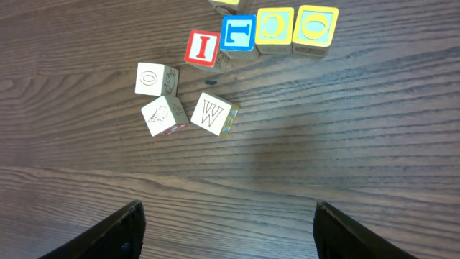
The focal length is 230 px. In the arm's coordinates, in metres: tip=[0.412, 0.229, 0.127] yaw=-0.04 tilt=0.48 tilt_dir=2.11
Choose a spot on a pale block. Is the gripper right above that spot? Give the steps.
Pale block: pixel (157, 78)
Where the gripper would land: (266, 160)
Gap right in the image ≈ -0.102 m
Gap up in the image ≈ 0.078 m
Image right, in the arm's axes = (cos(yaw), sin(yaw)) = (cos(-0.04), sin(-0.04)) = (0.999, -0.040)
Image up, in the arm's axes = (-sin(yaw), cos(yaw)) = (0.040, 0.999)
Move = gap right × image right + gap up × image up = -0.102 × (0.999, -0.040) + 0.078 × (0.040, 0.999) = (-0.099, 0.082) m
Target = tip + move = (0.412, 0.229) + (-0.099, 0.082) = (0.313, 0.311) m
Distance to move = √((-0.099)² + 0.082²) = 0.129 m
Lined up (within 0.02 m)? 0.129 ≥ 0.02, so no
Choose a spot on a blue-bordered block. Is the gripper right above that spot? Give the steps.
Blue-bordered block: pixel (238, 47)
Where the gripper would land: (266, 160)
Gap right in the image ≈ -0.021 m
Gap up in the image ≈ 0.100 m
Image right, in the arm's axes = (cos(yaw), sin(yaw)) = (cos(-0.04), sin(-0.04)) = (0.999, -0.040)
Image up, in the arm's axes = (-sin(yaw), cos(yaw)) = (0.040, 0.999)
Move = gap right × image right + gap up × image up = -0.021 × (0.999, -0.040) + 0.100 × (0.040, 0.999) = (-0.017, 0.101) m
Target = tip + move = (0.412, 0.229) + (-0.017, 0.101) = (0.395, 0.330) m
Distance to move = √((-0.017)² + 0.101²) = 0.102 m
Lined up (within 0.02 m)? 0.102 ≥ 0.02, so no
